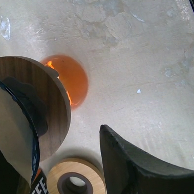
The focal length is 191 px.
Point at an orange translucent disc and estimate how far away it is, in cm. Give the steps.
Pixel: (74, 79)
Edges: (56, 55), (84, 99)
Size in pixels = sqrt((84 - 56)**2 + (99 - 55)**2) = 52 px
Actual size ~ 8.0 cm
Depth = focal length * actual size / size in pixels = 191 * 8.0 / 52 = 29.4 cm
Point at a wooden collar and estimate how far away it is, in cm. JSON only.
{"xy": [52, 101], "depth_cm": 15.0}
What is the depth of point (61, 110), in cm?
15.1
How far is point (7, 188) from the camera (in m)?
0.10
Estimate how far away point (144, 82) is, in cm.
27.1
